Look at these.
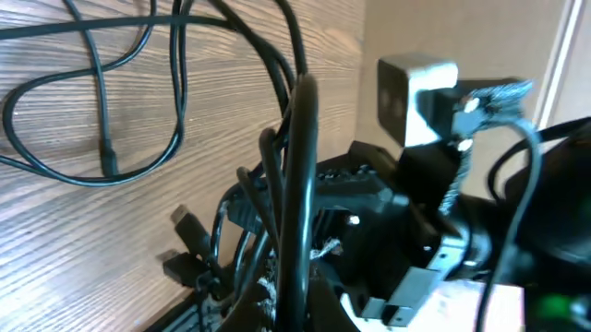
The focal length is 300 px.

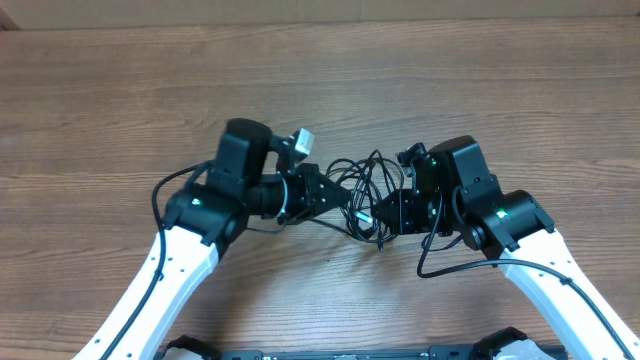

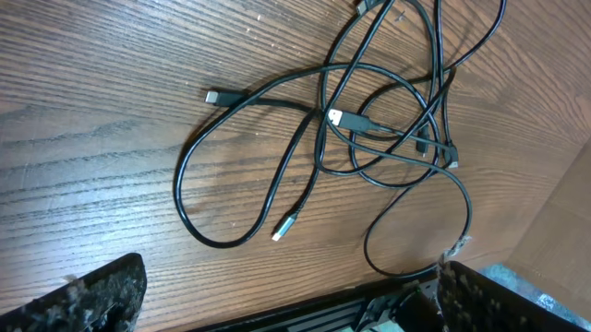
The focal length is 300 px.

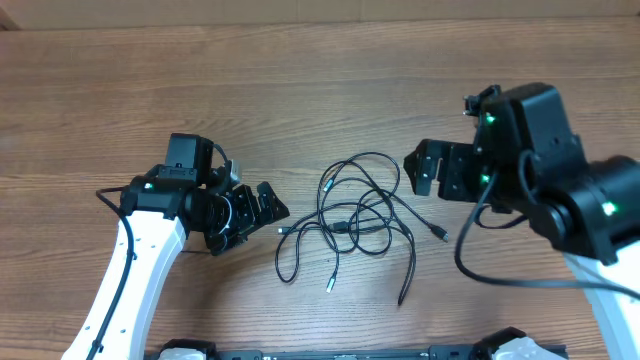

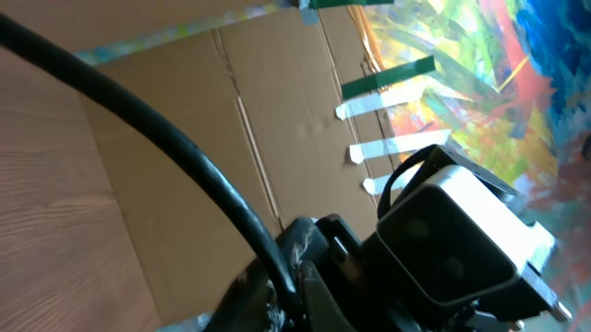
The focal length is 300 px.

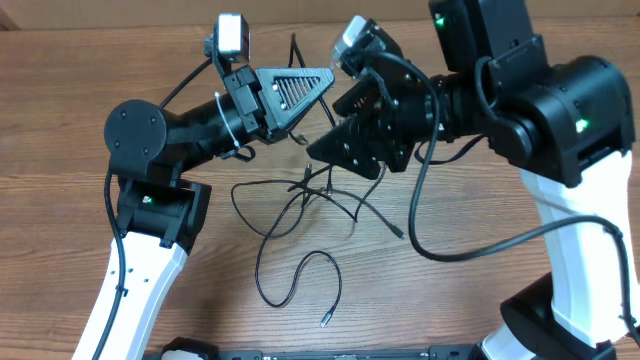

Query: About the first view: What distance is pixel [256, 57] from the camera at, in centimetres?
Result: Roughly 43.1 centimetres.
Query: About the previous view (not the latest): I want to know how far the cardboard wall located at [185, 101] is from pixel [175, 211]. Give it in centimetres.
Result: Roughly 32.8 centimetres.
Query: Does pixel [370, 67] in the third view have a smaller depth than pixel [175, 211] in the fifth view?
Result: Yes.
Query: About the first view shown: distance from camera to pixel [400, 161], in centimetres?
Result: Roughly 19.1 centimetres.
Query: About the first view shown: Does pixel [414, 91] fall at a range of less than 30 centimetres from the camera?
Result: Yes.
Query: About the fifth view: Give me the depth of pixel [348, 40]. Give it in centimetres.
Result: Roughly 90.2 centimetres.
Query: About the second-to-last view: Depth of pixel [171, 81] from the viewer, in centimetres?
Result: Roughly 88.0 centimetres.
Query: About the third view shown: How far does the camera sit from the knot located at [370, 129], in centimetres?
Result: Roughly 28.8 centimetres.
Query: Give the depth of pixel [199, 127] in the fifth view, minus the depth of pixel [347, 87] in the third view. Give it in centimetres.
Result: 63.5 centimetres.
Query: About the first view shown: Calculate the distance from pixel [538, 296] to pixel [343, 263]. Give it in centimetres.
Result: Roughly 13.1 centimetres.
